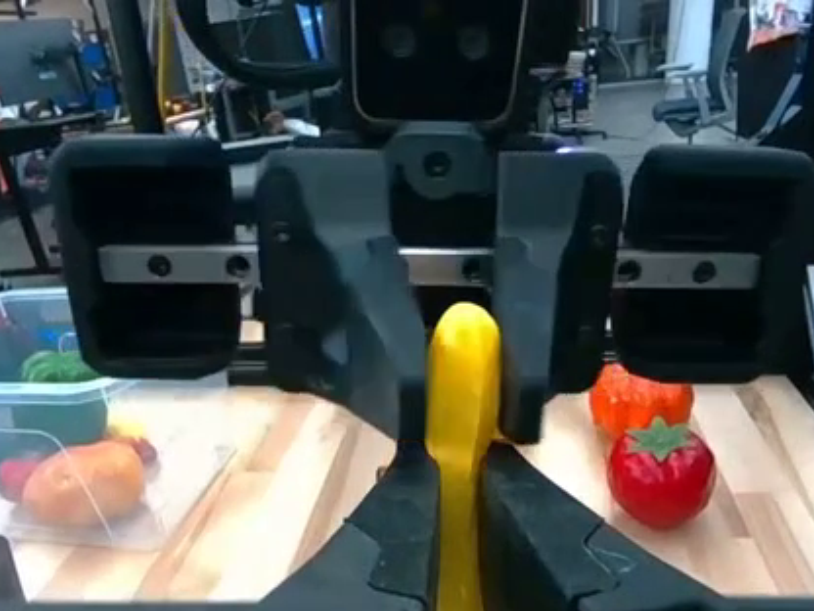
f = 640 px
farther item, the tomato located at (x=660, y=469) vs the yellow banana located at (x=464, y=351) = tomato
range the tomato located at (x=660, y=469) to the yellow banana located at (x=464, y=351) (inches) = 14
